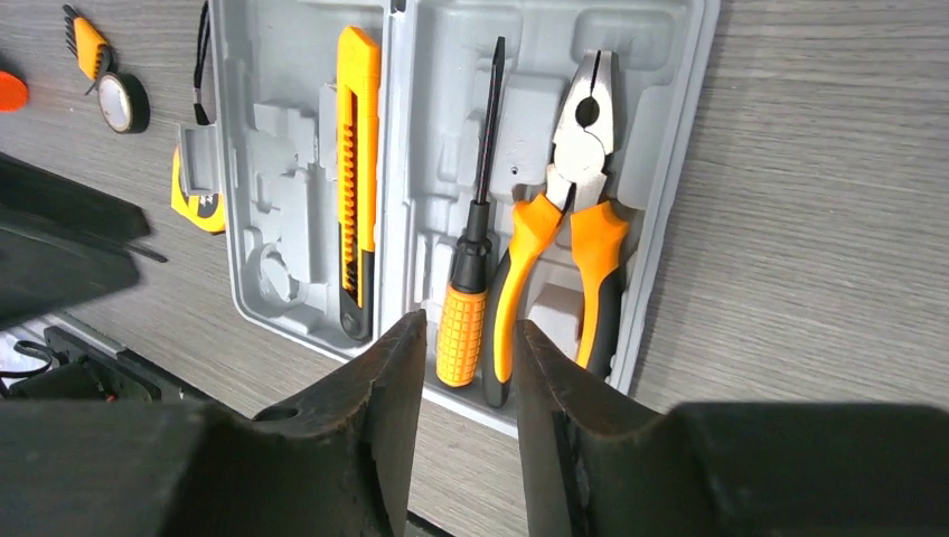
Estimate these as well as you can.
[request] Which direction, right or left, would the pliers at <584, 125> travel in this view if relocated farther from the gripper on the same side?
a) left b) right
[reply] b)
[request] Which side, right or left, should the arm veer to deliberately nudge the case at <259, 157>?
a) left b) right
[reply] a)
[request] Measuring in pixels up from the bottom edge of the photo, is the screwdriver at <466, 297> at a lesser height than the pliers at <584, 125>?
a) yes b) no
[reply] a)
